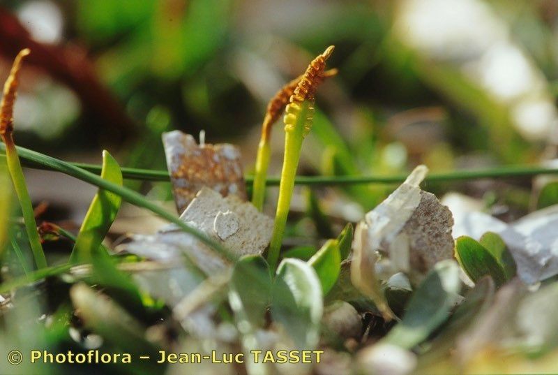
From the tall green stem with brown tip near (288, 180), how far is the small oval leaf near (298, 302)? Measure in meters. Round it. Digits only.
0.02
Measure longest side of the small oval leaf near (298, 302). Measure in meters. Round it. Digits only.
0.01
